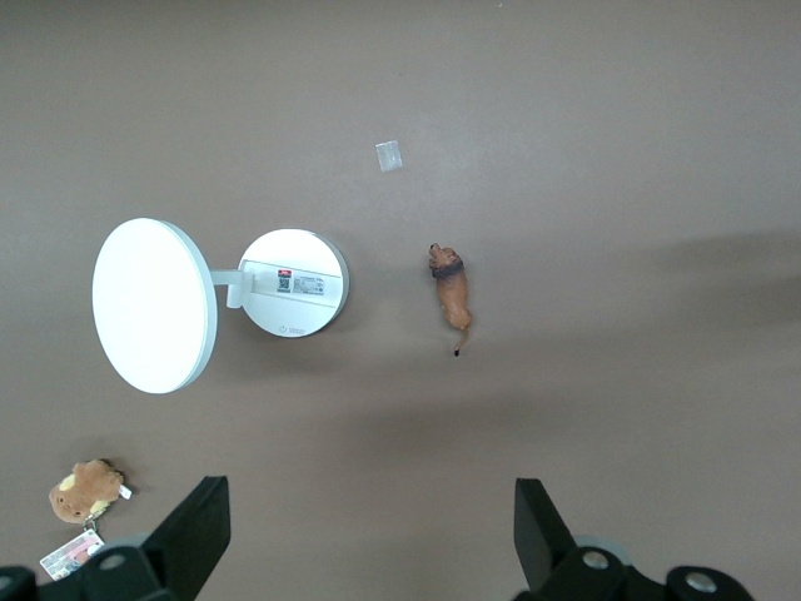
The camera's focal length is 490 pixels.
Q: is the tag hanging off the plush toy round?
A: no, the tag attached to the plush toy is rectangular.
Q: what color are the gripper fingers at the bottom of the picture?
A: the gripper fingers are black.
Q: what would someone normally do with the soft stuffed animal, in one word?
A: play
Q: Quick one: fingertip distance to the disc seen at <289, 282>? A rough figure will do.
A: roughly 391 mm
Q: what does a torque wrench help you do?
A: it helps you tighten a bolt or nut to a specific amount of torque.
